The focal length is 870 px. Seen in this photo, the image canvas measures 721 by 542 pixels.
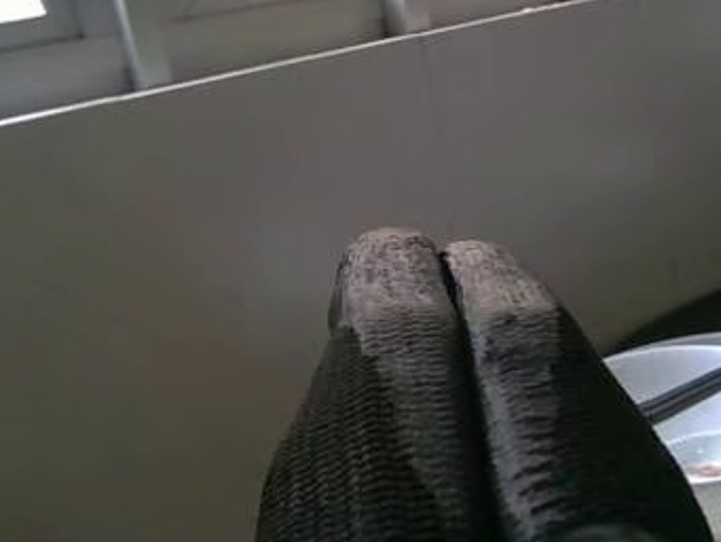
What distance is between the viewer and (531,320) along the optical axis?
0.242 ft

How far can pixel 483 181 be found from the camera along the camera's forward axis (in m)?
0.551

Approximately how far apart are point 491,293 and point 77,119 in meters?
0.392

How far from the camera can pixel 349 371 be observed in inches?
2.77

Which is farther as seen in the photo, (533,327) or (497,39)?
(497,39)

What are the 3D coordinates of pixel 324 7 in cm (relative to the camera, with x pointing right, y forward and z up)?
(-2.5, 57.3, 18.0)

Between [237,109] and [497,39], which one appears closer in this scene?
[237,109]

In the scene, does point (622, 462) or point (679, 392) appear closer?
point (622, 462)

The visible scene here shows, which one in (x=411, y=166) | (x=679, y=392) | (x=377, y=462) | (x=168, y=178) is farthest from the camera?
(x=411, y=166)

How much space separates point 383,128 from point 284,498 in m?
0.458

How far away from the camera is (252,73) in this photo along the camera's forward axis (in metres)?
0.469

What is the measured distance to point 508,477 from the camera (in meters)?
0.063

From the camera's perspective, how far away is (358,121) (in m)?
0.504

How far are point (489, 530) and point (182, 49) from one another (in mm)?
503

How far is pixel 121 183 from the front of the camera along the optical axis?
0.444 meters

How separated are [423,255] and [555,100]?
20.22 inches

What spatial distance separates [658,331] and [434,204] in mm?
211

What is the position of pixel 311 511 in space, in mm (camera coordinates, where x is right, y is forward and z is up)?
(-3, 64, -17)

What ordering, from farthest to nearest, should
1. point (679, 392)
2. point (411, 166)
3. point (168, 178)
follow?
point (411, 166)
point (168, 178)
point (679, 392)

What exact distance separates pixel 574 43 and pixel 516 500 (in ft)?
1.830

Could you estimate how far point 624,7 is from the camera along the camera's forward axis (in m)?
0.594

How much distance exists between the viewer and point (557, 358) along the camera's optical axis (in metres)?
0.070

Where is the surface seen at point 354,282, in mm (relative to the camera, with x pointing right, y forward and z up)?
(-1, 82, -1)
